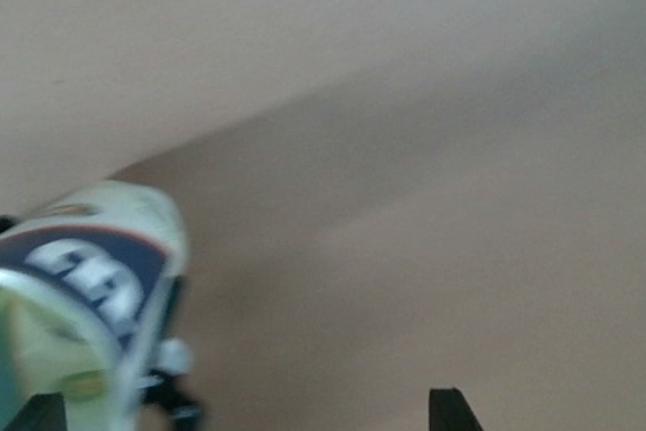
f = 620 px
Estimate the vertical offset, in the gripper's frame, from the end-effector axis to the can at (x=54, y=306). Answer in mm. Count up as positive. 24
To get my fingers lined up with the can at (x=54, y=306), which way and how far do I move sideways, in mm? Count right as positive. -54
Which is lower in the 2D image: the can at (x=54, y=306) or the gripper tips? the gripper tips
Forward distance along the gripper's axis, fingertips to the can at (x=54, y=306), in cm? 0.8
